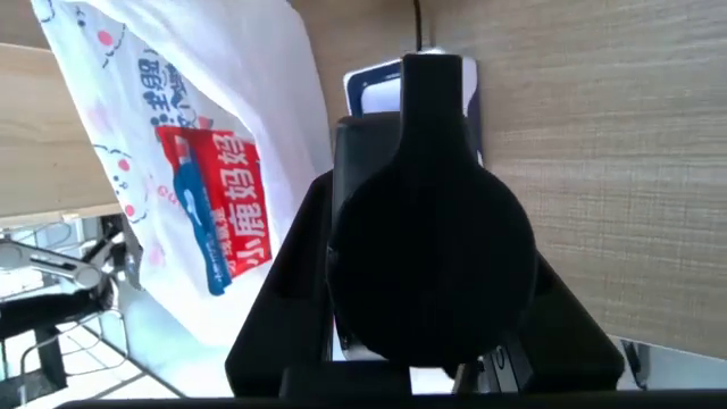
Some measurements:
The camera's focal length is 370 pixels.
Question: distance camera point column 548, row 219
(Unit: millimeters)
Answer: 285

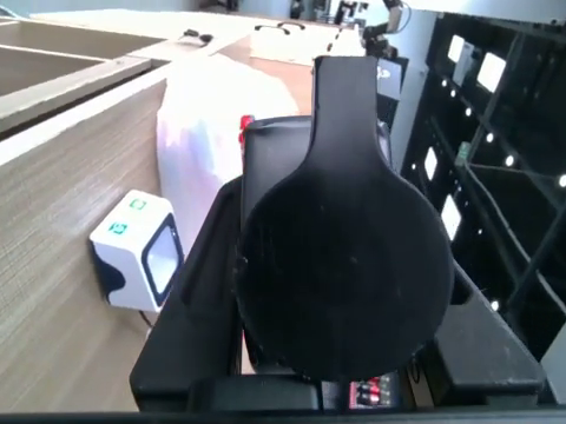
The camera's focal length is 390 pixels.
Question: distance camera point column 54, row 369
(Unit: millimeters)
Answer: 381

